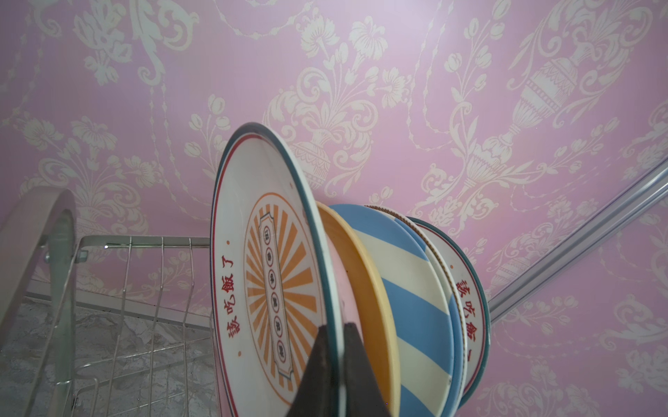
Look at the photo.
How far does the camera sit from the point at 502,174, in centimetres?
The depth is 42.8 cm.
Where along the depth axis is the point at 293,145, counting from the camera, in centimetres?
It's about 36.1 cm away.
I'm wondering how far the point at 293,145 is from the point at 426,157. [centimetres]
It's about 22.0 cm.
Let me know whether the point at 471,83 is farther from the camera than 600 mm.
nope
